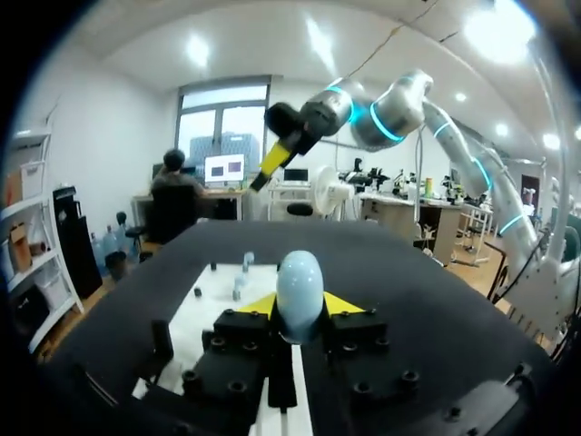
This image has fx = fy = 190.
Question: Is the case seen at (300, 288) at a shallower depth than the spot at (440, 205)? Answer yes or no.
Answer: Yes.

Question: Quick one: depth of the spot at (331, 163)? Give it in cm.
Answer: Estimated at 268.5 centimetres.

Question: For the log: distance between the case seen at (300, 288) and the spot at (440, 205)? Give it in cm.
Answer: approx 183.7 centimetres

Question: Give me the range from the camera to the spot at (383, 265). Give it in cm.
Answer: About 35.6 centimetres from the camera.

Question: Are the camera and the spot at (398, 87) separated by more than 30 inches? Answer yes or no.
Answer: No.

